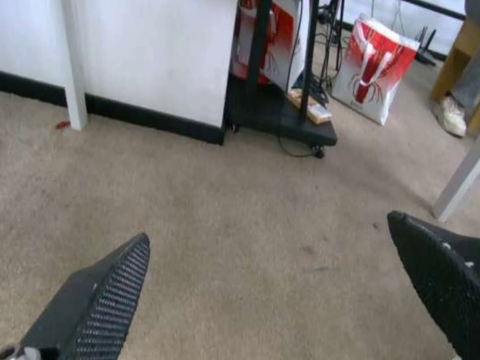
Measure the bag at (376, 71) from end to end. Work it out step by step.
Real size: about 26.8 cm
Endpoints: (344, 57), (399, 81)
Apparent size = sqrt((399 - 344)^2 + (81 - 57)^2) = 60 px
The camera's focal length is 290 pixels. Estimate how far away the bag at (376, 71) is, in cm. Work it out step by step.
Depth = focal length * real size / apparent size = 290 * 26.8 / 60 = 129.5 cm
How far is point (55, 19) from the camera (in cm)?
70.9
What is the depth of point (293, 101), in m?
1.14
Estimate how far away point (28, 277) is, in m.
0.55
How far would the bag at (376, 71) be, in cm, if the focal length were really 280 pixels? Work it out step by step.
Depth = focal length * real size / apparent size = 280 * 26.8 / 60 = 125.1 cm
